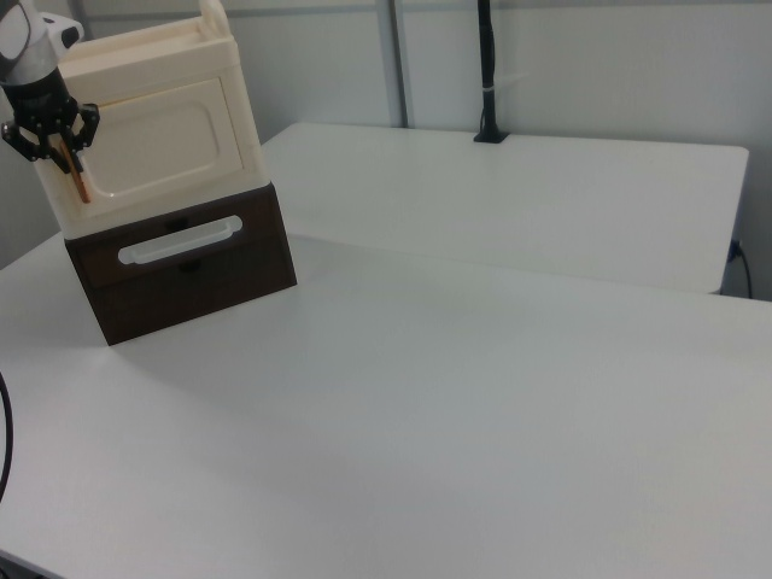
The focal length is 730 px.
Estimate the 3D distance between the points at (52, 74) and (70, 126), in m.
0.087
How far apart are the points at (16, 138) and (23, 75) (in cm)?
12.7
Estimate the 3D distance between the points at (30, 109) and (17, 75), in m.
0.057
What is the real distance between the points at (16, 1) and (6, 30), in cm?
4.3
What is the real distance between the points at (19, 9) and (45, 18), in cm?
14.0
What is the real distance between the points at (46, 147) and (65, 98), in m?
0.090
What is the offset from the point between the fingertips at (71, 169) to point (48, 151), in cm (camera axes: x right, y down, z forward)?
-1.1, -1.7, -5.2
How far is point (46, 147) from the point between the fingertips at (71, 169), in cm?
6.2
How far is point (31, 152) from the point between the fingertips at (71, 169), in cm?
6.9
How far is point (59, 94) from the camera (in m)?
0.977
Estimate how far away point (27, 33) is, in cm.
85.1
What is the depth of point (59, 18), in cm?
97.2
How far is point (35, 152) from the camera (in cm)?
104.1
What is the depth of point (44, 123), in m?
1.013
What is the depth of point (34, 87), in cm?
94.5
